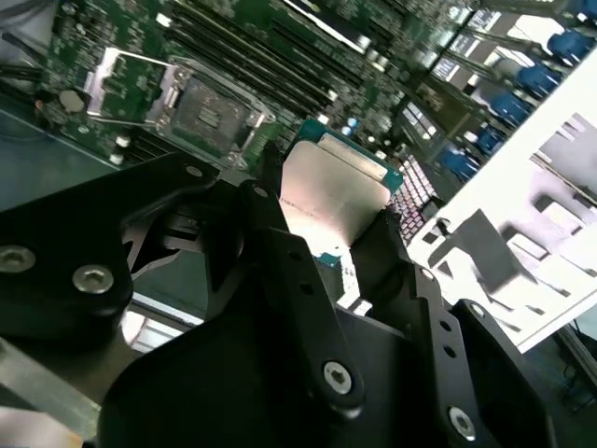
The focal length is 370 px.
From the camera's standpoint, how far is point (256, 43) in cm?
30.6

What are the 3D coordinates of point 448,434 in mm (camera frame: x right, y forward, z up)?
(26, 62, -36)

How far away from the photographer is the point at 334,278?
1.082 feet

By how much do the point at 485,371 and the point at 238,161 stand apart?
11.96 inches

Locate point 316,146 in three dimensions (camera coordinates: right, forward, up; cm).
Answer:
(0.7, 13.3, 2.7)

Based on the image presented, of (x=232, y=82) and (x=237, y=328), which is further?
(x=232, y=82)

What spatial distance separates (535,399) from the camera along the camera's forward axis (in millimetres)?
82

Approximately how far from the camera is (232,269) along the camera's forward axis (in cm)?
9.6

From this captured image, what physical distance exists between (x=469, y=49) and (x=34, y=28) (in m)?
0.374

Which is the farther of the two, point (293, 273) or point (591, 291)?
point (591, 291)

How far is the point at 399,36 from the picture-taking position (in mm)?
302

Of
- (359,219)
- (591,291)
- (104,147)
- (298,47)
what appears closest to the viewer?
(359,219)

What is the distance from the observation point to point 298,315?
0.229 feet

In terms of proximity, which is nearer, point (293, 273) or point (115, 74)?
point (293, 273)

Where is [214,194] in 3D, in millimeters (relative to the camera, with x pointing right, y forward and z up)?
(-24, 108, 8)

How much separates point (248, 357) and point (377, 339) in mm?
31

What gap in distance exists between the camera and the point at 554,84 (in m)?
0.188

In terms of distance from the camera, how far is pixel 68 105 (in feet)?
1.089

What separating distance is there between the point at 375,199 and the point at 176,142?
0.265 metres

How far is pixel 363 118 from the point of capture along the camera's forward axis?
33.8cm

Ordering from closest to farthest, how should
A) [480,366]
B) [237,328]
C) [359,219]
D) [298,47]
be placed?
1. [237,328]
2. [480,366]
3. [359,219]
4. [298,47]

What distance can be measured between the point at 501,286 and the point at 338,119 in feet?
0.637

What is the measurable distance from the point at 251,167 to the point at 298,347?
315 millimetres
